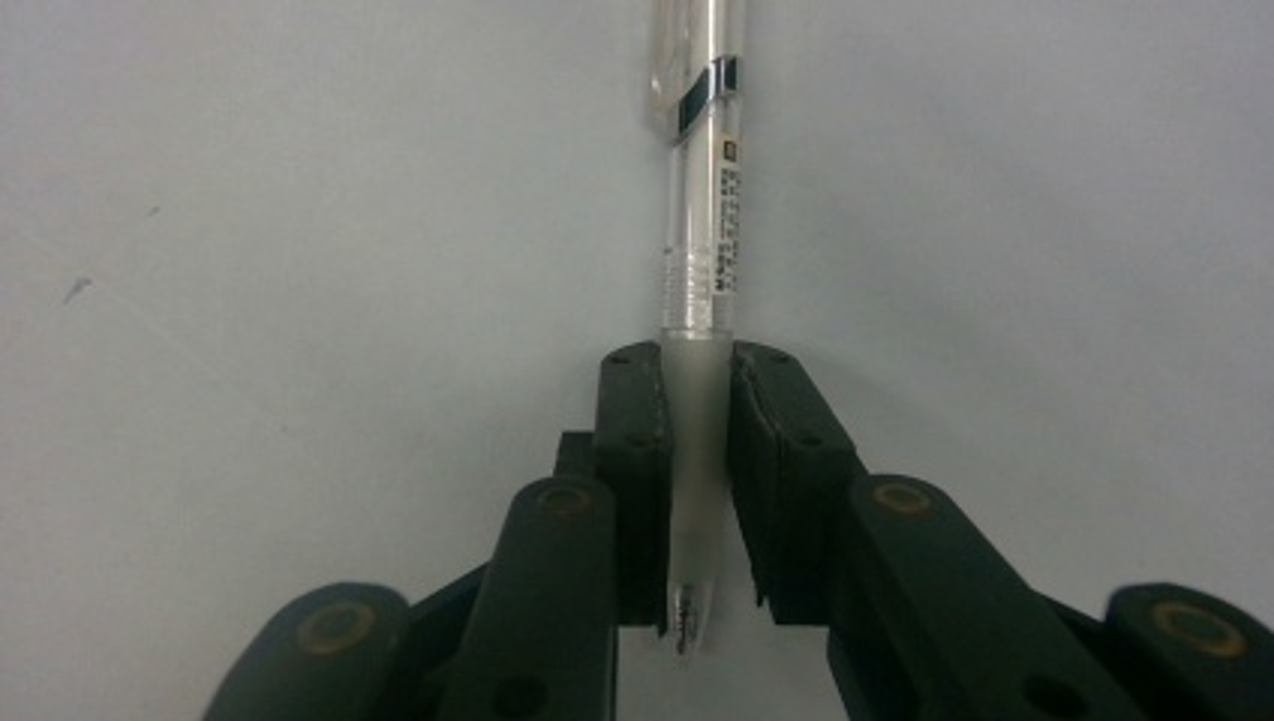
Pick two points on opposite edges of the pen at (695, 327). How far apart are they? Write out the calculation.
Actual size: about 1.0 cm
Edges: (661, 327), (730, 329)
Size in pixels = sqrt((730 - 661)^2 + (329 - 327)^2) = 69 px
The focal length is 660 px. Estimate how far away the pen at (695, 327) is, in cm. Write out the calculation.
Distance = focal length * actual size / size in pixels = 660 * 1.0 / 69 = 9.6 cm
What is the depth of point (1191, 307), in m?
0.11
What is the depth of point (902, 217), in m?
0.11
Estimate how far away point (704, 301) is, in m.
0.09
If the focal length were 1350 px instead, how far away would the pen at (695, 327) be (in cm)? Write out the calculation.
Distance = focal length * actual size / size in pixels = 1350 * 1.0 / 69 = 19.6 cm
